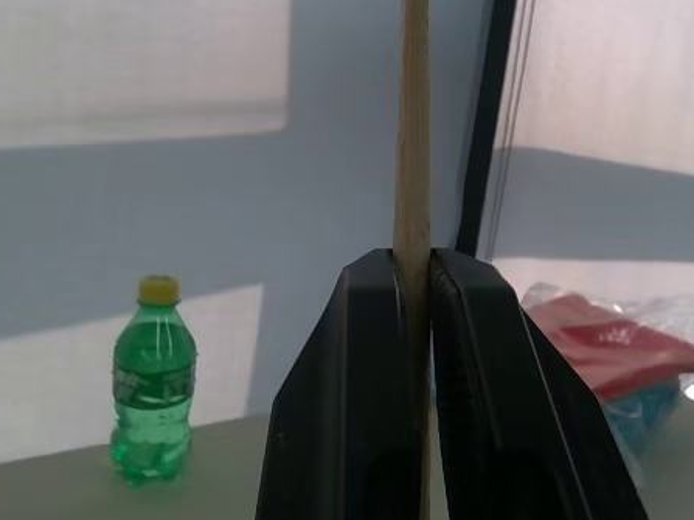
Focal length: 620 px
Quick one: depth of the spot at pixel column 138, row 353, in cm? 46.1
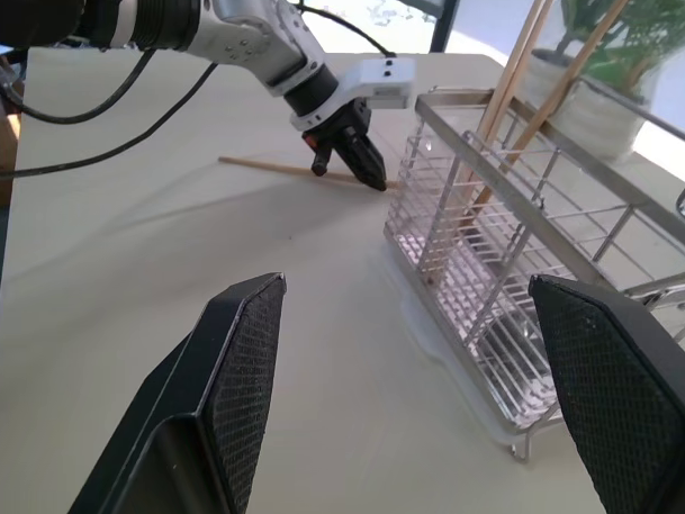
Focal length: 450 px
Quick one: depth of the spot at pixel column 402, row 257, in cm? 38.0
